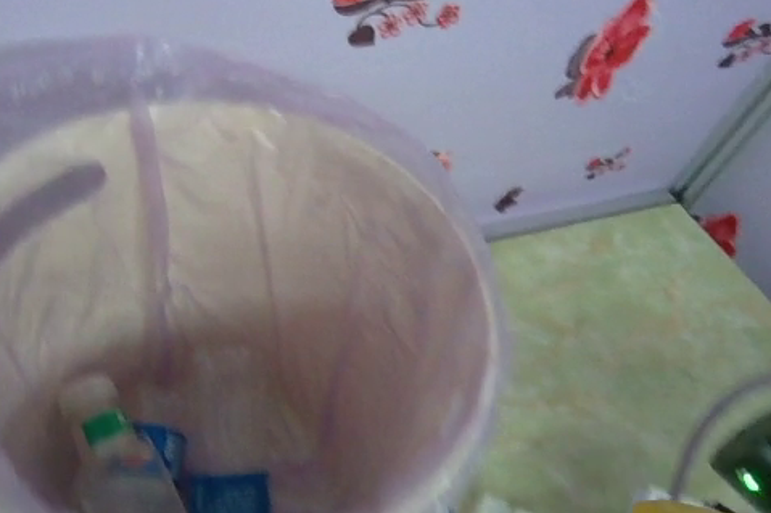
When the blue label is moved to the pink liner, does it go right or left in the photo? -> right
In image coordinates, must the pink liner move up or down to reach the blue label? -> down
